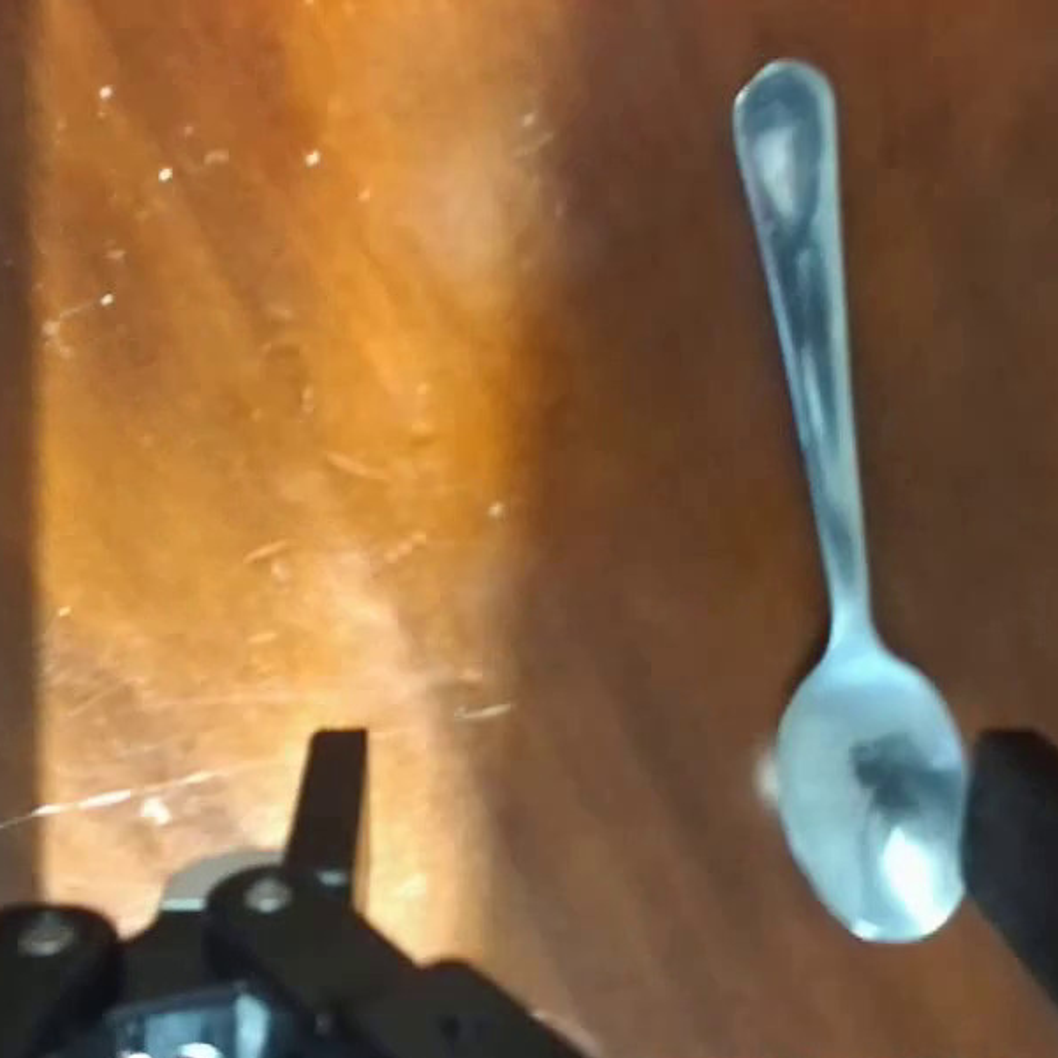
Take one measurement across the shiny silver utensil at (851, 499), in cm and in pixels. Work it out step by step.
Actual span ≈ 12.9 cm
Endpoints: (828, 84), (877, 940)
Span in pixels = √((877 − 828)² + (940 − 84)²) = 857 px
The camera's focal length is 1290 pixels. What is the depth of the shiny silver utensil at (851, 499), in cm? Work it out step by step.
Distance = focal length × actual span / span in pixels = 1290 × 12.9 / 857 = 19.4 cm
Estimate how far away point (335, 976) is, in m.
0.103
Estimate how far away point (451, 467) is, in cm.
20.0
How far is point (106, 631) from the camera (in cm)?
20.9
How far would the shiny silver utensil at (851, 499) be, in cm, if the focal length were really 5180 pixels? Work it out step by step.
Distance = focal length × actual span / span in pixels = 5180 × 12.9 / 857 = 78.0 cm
